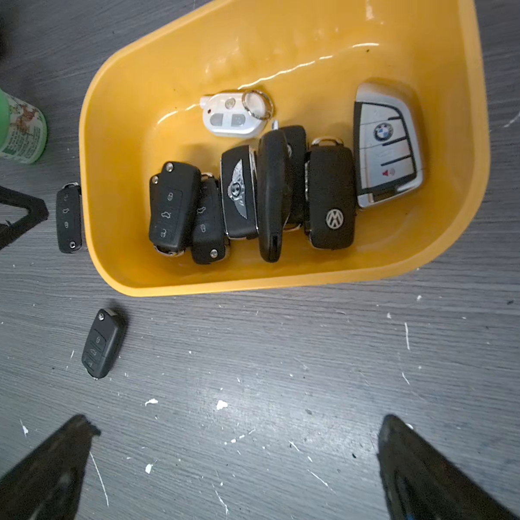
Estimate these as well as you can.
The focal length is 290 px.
to get to the black car key at pixel (175, 185), which way does the gripper go and how far on each axis
Answer in a sentence. To touch the black car key at pixel (175, 185), the robot must shift its gripper 5 cm to the left, 4 cm up and 16 cm forward.
to get to the white remote at pixel (239, 111), which way does the gripper go and how far on each axis
Answer in a sentence. To touch the white remote at pixel (239, 111), the robot must shift its gripper 0 cm to the left, 8 cm up and 19 cm forward.
to get to the shallow yellow-orange plastic storage box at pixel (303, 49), which way does the gripper go and how far on each axis
Answer in a sentence. To touch the shallow yellow-orange plastic storage box, the robot must shift its gripper 4 cm to the right, 12 cm up and 18 cm forward.
